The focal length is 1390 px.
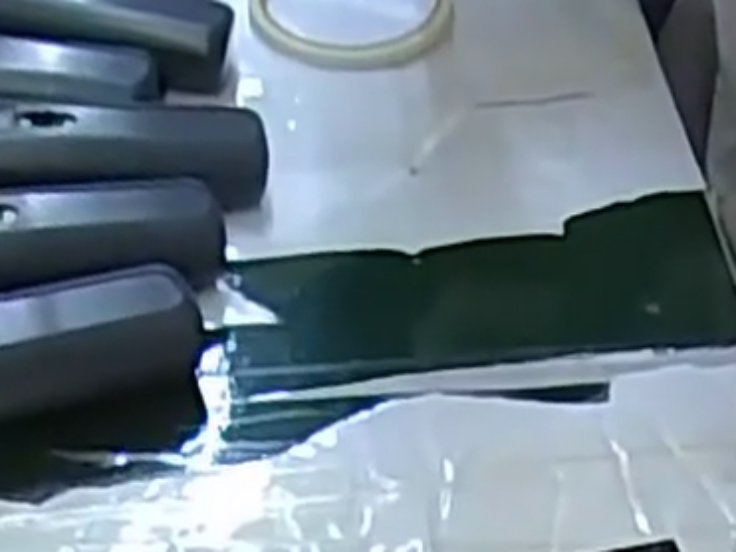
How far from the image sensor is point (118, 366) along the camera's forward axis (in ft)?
1.405

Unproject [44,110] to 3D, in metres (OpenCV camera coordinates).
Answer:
(-0.112, -0.058, 0.481)

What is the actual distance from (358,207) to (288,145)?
0.156ft

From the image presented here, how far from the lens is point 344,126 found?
53.9cm

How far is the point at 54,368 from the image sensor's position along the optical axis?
422 mm

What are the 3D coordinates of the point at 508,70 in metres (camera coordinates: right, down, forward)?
(0.058, -0.084, 0.563)

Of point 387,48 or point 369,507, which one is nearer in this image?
point 369,507

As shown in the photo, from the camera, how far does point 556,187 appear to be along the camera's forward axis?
511 mm

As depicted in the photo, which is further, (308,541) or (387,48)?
(387,48)

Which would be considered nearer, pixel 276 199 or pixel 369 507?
pixel 369 507

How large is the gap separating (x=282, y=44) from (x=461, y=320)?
137 mm

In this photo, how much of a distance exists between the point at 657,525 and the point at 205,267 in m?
0.163

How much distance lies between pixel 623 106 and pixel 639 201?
0.192 feet

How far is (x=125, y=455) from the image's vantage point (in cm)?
41.5

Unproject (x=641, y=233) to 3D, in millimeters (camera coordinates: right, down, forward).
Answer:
(103, -16, 520)

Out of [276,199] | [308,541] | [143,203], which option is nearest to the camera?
[308,541]

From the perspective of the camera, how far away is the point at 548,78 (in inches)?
22.19

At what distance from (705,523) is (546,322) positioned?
0.464 ft

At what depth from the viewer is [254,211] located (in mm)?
500

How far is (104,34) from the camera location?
1.749ft

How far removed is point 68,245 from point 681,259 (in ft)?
0.766

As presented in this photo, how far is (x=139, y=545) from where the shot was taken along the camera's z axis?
39.6 cm

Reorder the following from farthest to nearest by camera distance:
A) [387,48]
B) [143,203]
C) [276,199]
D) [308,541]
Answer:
[387,48]
[276,199]
[143,203]
[308,541]
